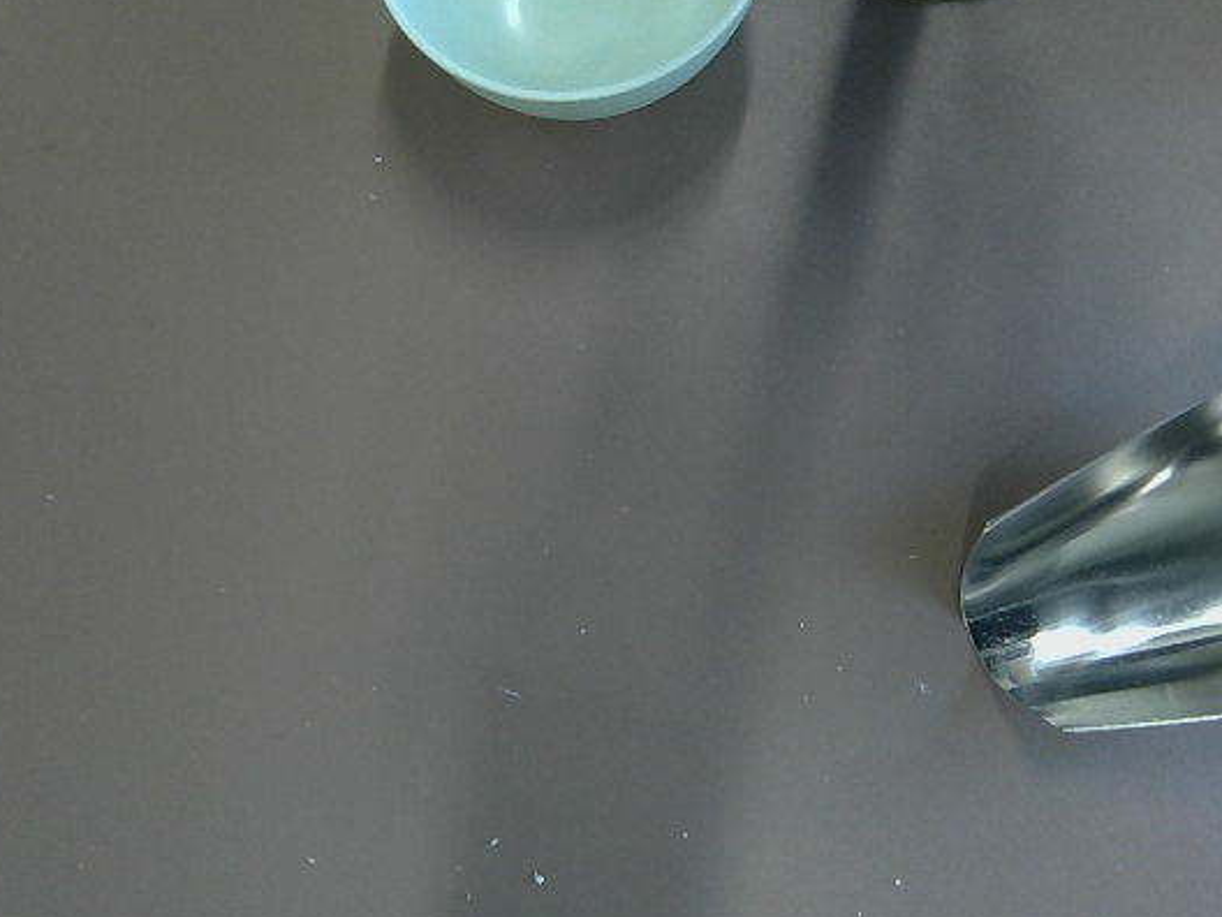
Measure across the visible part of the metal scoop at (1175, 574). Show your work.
Physical size ~ 9.0 cm
Opposite edges: (1159, 426), (1192, 718)
Size in pixels = sqrt((1192 - 1159)**2 + (718 - 426)**2) = 294 px
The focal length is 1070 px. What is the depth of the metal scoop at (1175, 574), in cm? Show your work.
Depth = focal length * physical size / size in pixels = 1070 * 9.0 / 294 = 32.8 cm
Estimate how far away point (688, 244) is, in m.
0.385
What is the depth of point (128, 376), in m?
0.399
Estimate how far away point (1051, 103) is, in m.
0.379
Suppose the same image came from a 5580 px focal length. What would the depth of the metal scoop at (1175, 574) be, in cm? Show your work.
Depth = focal length * physical size / size in pixels = 5580 * 9.0 / 294 = 170.8 cm
